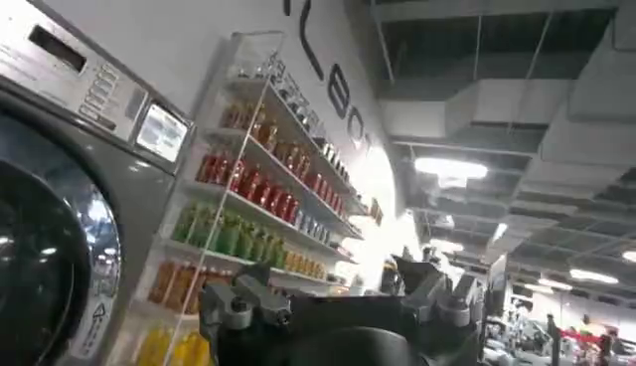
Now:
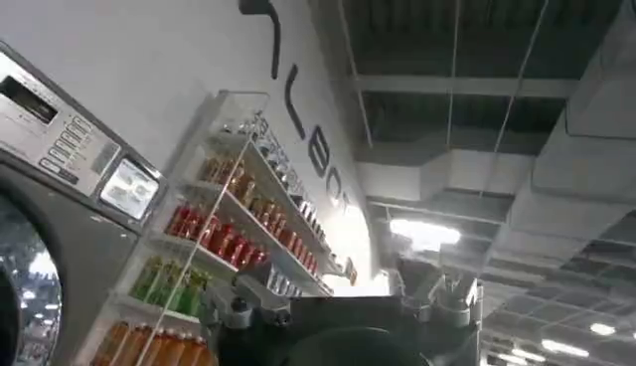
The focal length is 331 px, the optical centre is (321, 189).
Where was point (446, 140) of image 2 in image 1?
[474, 70]
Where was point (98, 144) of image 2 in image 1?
[128, 90]
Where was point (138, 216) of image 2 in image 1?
[172, 159]
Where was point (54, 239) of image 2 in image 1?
[104, 182]
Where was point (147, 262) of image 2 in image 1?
[184, 207]
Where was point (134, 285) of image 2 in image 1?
[175, 229]
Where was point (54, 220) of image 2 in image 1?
[100, 164]
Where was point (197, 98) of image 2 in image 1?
[211, 43]
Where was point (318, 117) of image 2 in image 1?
[336, 54]
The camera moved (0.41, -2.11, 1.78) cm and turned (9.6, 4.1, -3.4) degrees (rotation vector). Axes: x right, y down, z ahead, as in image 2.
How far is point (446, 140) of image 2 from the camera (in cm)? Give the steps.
Match in image 1: (474, 70)
Lens distortion: small
Without the rotation = (474, 70) rotated by (-9.6, -4.1, 3.4) degrees = (445, 140)
Parallax in x = 445 - 446 = -1 px, too small to triangulate
Estimated depth ≈ 491.9 cm
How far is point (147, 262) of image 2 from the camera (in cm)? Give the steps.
Match in image 1: (184, 207)
Lens distortion: small
Without the rotation = (184, 207) rotated by (-9.6, -4.1, 3.4) degrees = (149, 256)
Parallax in y = 256 - 262 = -6 px, too small to triangulate
Estimated depth ≈ 158.4 cm
